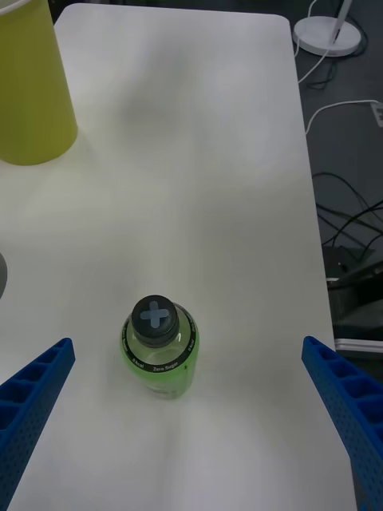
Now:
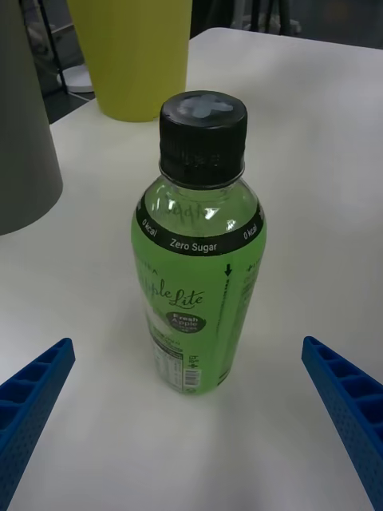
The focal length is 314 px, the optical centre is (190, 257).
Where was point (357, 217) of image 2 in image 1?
[250, 216]
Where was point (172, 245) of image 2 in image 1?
[154, 370]
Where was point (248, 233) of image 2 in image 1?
[190, 347]
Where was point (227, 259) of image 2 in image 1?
[184, 364]
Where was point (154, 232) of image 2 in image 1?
[142, 365]
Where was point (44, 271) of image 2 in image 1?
[30, 346]
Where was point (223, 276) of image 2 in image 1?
[183, 370]
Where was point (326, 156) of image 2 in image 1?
[217, 160]
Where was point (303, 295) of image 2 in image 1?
[226, 297]
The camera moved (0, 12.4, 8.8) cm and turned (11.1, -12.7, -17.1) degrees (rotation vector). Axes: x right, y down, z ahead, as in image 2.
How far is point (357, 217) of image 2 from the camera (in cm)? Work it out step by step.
In image 1: (250, 216)
Lens distortion: small
Without the rotation = (250, 216) rotated by (-11.1, 12.7, 17.1) degrees = (327, 307)
Parallax in y = 307 − 217 = 90 px
Pixels from centre = 307 − 257 = 50 px
Depth = (focal length × move down − pixels from centre × move ahead) ÷ parallax = (314 × 12.4 − 50 × 8.8) ÷ 90 = (3893.6 − 440) ÷ 90 = 3453.6 ÷ 90 = 38.4 cm
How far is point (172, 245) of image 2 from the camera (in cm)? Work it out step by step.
In image 1: (154, 370)
Lens distortion: small
Without the rotation = (154, 370) rotated by (-11.1, 12.7, 17.1) degrees = (179, 435)
Parallax in y = 435 − 245 = 190 px
Pixels from centre = 435 − 257 = 178 px
Depth = (focal length × move down − pixels from centre × move ahead) ÷ parallax = (314 × 12.4 − 178 × 8.8) ÷ 190 = (3893.6 − 1566.4) ÷ 190 = 2327.2 ÷ 190 = 12.2 cm
